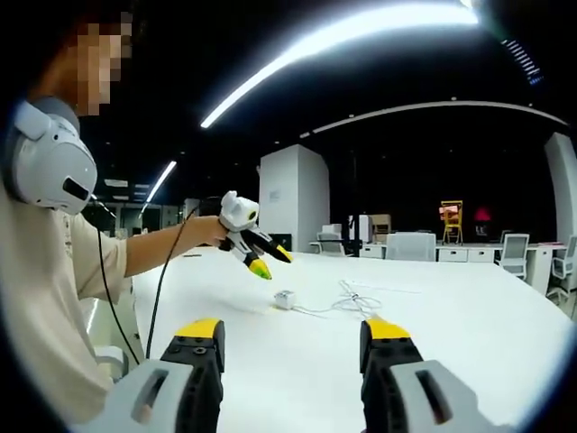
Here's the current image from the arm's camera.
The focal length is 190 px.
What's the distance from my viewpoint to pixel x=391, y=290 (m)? 0.473 m
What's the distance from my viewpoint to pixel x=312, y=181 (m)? 3.472 m
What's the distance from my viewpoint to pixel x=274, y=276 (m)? 0.697 m
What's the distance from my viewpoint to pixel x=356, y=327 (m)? 0.285 m
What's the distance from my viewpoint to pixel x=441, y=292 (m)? 0.381 m
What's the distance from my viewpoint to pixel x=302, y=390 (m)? 0.145 m
